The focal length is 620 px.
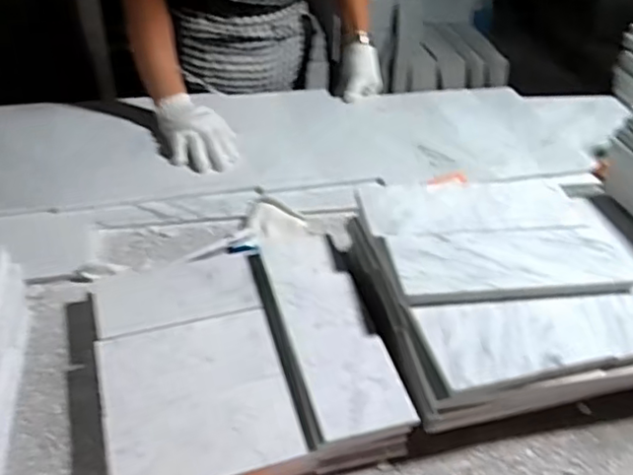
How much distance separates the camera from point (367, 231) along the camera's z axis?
2.657 ft

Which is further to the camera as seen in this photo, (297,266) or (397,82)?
(397,82)

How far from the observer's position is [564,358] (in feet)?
2.250

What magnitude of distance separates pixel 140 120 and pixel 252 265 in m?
0.437

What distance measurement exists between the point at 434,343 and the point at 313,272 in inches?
7.71

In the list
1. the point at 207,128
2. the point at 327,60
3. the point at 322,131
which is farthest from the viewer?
the point at 327,60

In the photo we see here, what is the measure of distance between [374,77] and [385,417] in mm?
785

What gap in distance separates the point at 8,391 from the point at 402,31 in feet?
5.936

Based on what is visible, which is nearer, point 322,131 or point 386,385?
point 386,385

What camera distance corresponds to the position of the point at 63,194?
3.188 feet

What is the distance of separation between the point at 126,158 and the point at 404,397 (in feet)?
2.088

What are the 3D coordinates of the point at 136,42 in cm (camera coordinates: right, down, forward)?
(-30.6, -33.2, 107.0)

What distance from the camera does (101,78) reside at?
1.977 meters

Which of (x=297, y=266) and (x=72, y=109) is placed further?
(x=72, y=109)

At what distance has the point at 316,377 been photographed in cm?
68.5

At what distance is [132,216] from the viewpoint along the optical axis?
0.938 metres

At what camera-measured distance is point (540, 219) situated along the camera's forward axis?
0.837 metres

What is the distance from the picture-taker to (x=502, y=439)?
0.703m

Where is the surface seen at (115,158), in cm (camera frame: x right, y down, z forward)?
(-33.3, -13.2, 104.7)

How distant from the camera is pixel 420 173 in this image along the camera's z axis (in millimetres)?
1088

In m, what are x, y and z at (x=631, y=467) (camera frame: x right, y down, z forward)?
(0.349, 0.255, 0.685)

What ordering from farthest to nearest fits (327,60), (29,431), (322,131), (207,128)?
(327,60) → (322,131) → (207,128) → (29,431)

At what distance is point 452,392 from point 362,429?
0.330ft
